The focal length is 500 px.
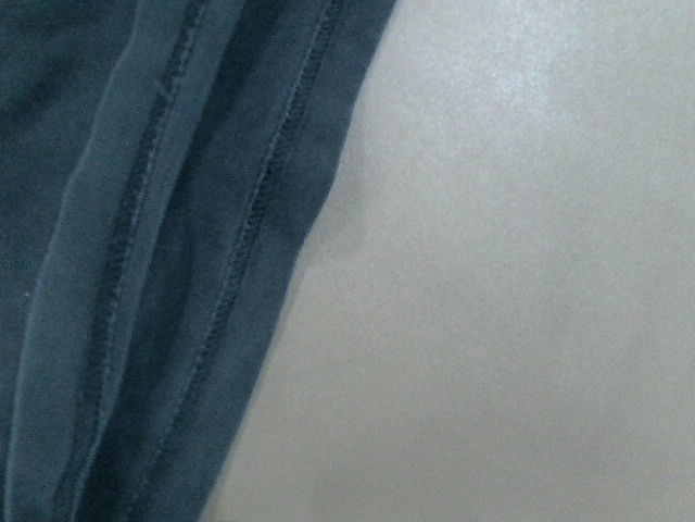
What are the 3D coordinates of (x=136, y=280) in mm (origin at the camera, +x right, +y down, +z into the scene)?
(-62, 6, 148)

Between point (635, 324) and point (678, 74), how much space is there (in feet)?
0.307

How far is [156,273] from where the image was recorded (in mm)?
148

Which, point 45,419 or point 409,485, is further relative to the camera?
point 409,485

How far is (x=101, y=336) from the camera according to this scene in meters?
0.147

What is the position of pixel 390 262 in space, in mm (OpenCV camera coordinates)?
(14, 1, 166)

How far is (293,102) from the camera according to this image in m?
0.155

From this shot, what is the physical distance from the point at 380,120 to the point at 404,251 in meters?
0.044

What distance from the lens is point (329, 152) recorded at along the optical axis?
0.513 ft

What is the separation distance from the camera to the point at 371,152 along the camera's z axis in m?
0.166

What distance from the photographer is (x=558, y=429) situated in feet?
0.572

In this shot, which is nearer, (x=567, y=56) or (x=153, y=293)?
(x=153, y=293)

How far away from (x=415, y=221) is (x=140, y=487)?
0.388ft

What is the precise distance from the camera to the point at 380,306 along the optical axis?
0.165 meters

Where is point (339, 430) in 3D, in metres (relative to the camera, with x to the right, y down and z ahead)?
(-0.003, 0.055, 0.162)

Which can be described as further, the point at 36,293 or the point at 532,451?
the point at 532,451

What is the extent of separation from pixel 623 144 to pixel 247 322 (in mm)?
146

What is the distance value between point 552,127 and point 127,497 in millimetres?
182

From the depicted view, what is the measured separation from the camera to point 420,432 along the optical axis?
0.546ft

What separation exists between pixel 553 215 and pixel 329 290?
0.271 feet

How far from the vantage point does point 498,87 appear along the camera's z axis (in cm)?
17.3
